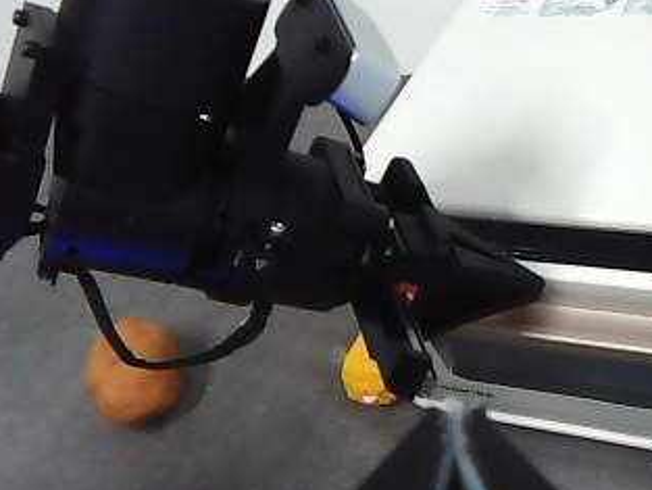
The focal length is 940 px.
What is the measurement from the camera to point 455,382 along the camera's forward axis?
0.57m

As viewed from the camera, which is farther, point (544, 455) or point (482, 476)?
point (544, 455)

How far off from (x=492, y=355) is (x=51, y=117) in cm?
29.3

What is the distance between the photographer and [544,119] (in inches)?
19.08

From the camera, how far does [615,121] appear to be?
46.3 centimetres

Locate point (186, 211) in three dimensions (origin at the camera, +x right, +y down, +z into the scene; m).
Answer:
(-0.050, -0.012, 0.356)

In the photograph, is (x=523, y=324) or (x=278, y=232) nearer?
(x=278, y=232)

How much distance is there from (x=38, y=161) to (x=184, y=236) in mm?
56

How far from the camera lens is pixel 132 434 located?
2.287ft

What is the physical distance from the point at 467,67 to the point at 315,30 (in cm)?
23.0

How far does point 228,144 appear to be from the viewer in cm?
36.0

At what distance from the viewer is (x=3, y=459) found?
0.72 metres

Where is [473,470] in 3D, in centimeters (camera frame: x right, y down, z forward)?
(1.7, 2.6, 10.9)

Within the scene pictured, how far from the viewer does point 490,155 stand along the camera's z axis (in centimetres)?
47.5

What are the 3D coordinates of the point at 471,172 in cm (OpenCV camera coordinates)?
(7.4, -3.7, 47.1)

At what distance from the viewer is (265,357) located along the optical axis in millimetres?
715

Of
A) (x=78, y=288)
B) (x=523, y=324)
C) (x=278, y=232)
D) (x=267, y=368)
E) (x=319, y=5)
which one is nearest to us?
(x=319, y=5)

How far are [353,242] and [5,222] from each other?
0.408ft

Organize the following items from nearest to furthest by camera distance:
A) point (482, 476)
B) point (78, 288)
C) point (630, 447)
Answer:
point (482, 476) < point (630, 447) < point (78, 288)

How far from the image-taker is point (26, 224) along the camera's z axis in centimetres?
34.6

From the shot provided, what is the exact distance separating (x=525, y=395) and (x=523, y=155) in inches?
6.19

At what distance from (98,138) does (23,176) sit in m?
0.03

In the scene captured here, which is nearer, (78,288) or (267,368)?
(267,368)
